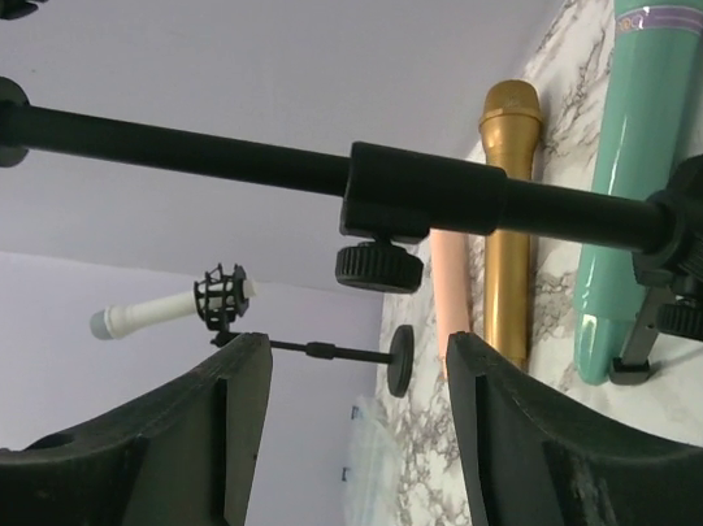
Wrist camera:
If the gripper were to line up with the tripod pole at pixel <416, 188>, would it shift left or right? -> right
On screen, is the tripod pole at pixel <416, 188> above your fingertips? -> yes
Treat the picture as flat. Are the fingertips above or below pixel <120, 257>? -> below
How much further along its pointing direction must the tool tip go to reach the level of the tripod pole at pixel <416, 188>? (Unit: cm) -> about 1.6cm
